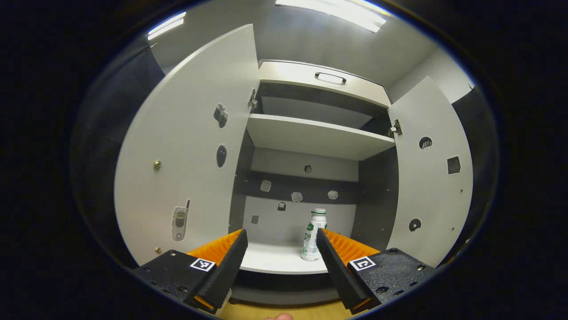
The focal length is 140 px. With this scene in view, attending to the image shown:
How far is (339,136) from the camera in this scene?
41.9 cm

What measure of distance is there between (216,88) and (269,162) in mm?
468

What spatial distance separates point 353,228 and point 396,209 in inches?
11.82

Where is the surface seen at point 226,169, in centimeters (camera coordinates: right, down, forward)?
(-11.0, 1.5, 26.4)

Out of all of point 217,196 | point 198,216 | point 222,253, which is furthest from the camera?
point 217,196

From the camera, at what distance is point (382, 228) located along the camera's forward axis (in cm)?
36.1

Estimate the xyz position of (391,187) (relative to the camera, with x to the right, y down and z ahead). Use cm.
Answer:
(37.2, 9.5, 37.4)

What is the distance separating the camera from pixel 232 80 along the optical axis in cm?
20.6

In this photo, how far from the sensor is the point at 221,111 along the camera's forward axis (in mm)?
199

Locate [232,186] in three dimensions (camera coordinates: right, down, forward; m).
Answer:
(-0.116, 0.060, 0.307)

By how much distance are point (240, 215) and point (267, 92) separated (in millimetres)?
535

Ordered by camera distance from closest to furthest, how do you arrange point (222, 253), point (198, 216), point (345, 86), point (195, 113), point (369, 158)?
point (222, 253) → point (195, 113) → point (198, 216) → point (345, 86) → point (369, 158)

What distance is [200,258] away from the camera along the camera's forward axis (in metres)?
0.069

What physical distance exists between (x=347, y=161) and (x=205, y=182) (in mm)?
625

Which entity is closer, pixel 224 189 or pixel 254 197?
pixel 224 189

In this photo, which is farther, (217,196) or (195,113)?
(217,196)

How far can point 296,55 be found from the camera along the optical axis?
912mm

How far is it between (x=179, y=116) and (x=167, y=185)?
0.077 metres

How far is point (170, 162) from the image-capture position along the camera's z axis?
0.105 meters

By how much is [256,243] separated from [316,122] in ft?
1.806

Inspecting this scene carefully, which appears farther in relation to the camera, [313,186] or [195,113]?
[313,186]

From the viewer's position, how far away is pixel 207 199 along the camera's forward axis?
0.623 ft

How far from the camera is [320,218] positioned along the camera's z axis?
0.376 metres
